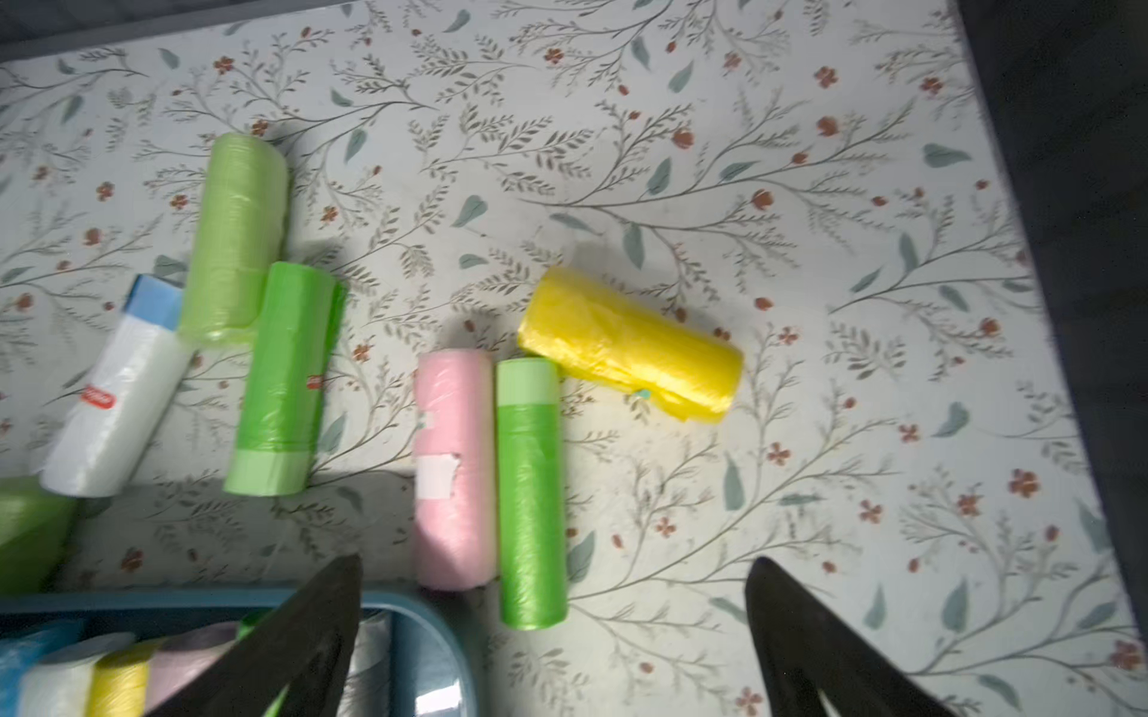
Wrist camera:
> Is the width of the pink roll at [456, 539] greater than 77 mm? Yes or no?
No.
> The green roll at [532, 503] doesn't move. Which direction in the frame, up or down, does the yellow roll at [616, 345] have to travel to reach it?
down
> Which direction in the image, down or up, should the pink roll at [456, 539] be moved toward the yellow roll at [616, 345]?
up
